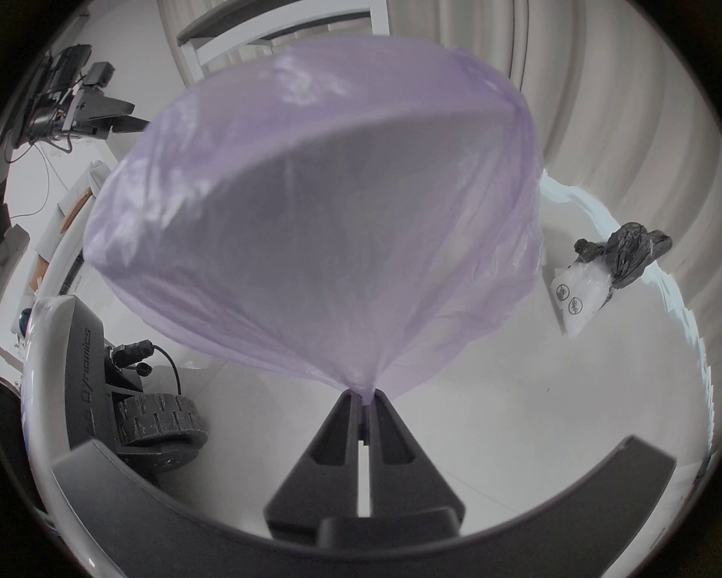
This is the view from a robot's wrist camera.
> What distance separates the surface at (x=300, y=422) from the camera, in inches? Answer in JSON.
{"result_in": 8.0}
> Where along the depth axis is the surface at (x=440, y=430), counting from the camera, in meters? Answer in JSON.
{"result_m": 0.182}
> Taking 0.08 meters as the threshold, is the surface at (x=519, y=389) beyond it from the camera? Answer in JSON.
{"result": true}
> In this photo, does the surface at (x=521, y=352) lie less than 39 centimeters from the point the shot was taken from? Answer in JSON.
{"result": true}
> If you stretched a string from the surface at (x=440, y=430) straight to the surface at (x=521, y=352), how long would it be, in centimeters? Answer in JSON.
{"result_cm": 14.7}
